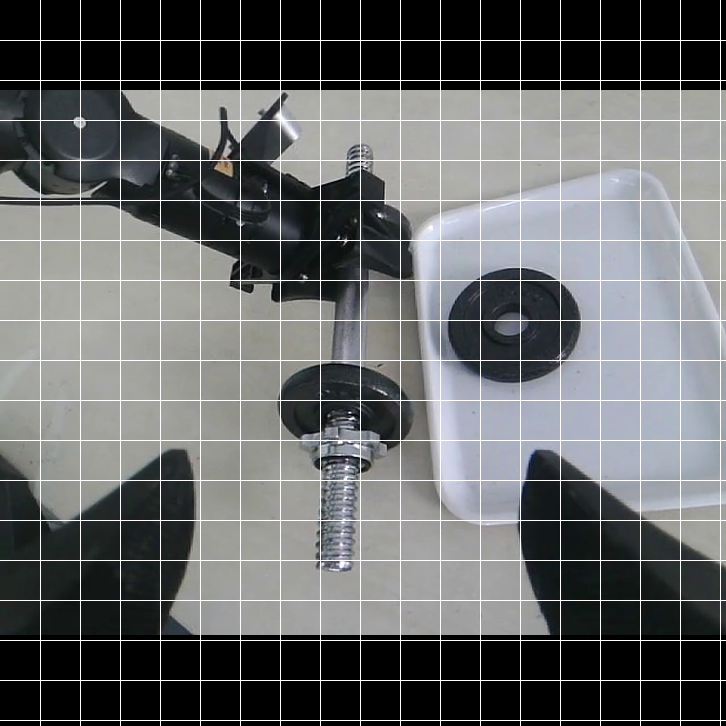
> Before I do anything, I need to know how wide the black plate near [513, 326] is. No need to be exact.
roughly 0.09 m
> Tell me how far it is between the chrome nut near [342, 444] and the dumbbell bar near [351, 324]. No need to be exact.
roughly 0.08 m
